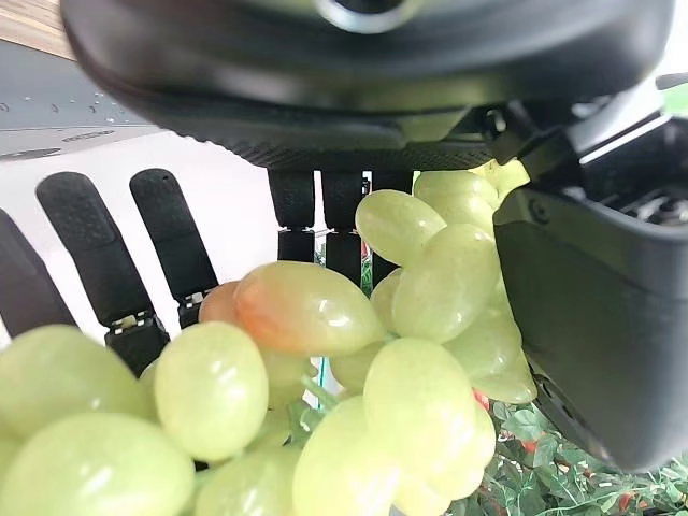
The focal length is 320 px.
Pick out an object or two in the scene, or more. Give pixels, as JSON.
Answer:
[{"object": "grapes", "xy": [430, 280]}]

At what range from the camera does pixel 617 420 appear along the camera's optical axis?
0.061 meters

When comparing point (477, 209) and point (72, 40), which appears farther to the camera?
point (477, 209)

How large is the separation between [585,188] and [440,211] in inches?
2.35

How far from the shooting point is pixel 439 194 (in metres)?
0.113

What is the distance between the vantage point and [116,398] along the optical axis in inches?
2.65

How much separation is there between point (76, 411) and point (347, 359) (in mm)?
55

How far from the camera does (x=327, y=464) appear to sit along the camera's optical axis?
0.213ft

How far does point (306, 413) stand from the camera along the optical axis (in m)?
0.077

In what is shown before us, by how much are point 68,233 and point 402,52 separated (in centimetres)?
12.5

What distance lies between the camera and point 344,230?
12.3 centimetres

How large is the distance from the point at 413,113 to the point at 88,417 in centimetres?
8.1

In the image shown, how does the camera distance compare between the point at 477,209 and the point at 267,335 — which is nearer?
the point at 267,335

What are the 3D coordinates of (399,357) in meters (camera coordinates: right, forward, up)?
(0.008, 0.069, -0.019)

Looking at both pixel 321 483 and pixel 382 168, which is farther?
pixel 382 168

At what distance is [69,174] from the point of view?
108 mm

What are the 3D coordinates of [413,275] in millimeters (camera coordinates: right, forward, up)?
(13, 80, -1)

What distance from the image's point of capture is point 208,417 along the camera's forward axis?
61 mm
